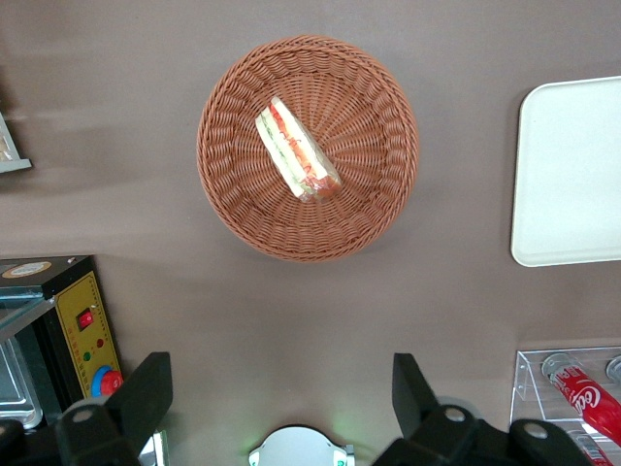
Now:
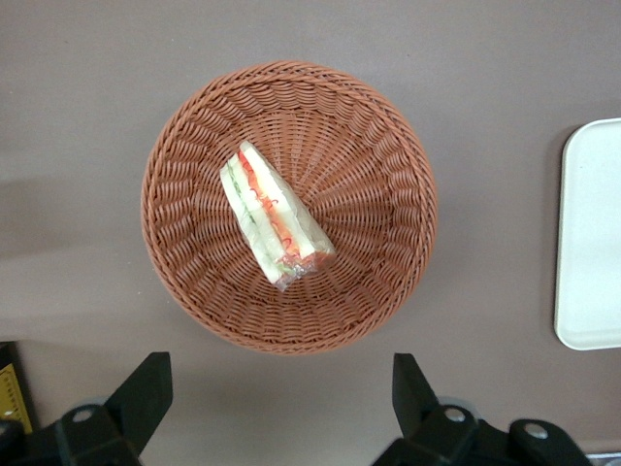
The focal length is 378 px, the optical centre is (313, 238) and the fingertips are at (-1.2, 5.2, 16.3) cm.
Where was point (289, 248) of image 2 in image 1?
[309, 172]
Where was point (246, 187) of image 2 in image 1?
[277, 131]
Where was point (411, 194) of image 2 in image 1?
[400, 139]
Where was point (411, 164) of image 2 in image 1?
[400, 115]
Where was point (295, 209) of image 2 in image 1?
[313, 146]
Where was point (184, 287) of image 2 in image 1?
[227, 209]
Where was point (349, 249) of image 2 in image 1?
[352, 183]
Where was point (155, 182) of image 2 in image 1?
[208, 127]
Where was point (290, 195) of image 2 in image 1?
[309, 137]
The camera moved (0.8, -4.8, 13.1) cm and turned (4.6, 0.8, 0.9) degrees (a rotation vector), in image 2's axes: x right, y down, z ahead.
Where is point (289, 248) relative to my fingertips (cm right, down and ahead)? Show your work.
In image 1: (309, 172)
Lens distortion: small
With the camera's turn undone = (309, 172) rotated by (-4.6, -0.8, -0.9) degrees = (303, 203)
Shift in y = 203 - 248 = -45 px
Pixels from centre = 203 - 238 = -35 px
Depth = (focal length × move down - pixels from centre × move ahead) / shift = (378 × (-4.8) - (-35) × 13.1) / (-45) = (-1814.4 - (-458.5)) / (-45) = -1355.9 / (-45) = 30.1 cm
Right of the camera = (x - centre x) × depth / focal length = (289 - 313) × 30.1 / 378 = -1.9 cm
Down from the camera = (y - centre y) × depth / focal length = (248 - 238) × 30.1 / 378 = 0.8 cm
From the fingertips = (right, down, depth) - fingertips = (-1.9, 0.8, 30.1) - (-1.2, 5.2, 16.3) = (-0.7, -4.4, 13.8) cm
Is that point where the fingertips would close? no
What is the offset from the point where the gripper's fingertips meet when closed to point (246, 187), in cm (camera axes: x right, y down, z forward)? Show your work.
In image 1: (277, 131)
Lens distortion: small
With the camera's turn undone = (277, 131) rotated by (-4.6, -0.8, -0.9) degrees = (271, 164)
Shift in x = 271 - 246 = 25 px
Pixels from centre = 271 - 313 = -42 px
Depth = (focal length × move right - pixels from centre × move ahead) / shift = (378 × 0.8 - (-42) × 13.1) / 25 = (302.4 - (-550.2)) / 25 = 852.6 / 25 = 34.1 cm
Right of the camera = (x - centre x) × depth / focal length = (246 - 313) × 34.1 / 378 = -6.0 cm
Down from the camera = (y - centre y) × depth / focal length = (187 - 238) × 34.1 / 378 = -4.6 cm
From the fingertips = (right, down, depth) - fingertips = (-6.0, -4.6, 34.1) - (-1.2, 5.2, 16.3) = (-4.8, -9.8, 17.8) cm
Is that point where the fingertips would close? no
